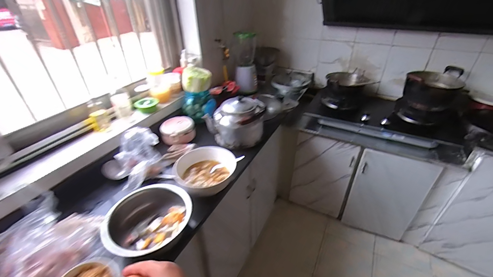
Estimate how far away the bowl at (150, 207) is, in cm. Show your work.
Endpoints: (103, 245), (189, 194)
Physical size ≈ 29.1 cm
Size in pixels = √((189 − 103)² + (245 − 194)²) = 100 px
Focal length ≈ 240 px
Distance = focal length × physical size / size in pixels = 240 × 29.1 / 100 = 69.8 cm
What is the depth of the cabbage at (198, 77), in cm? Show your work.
Endpoints: (181, 79), (211, 79)
Physical size ≈ 14.3 cm
Size in pixels = 211 − 181 = 30 px
Distance = focal length × physical size / size in pixels = 240 × 14.3 / 30 = 114.4 cm
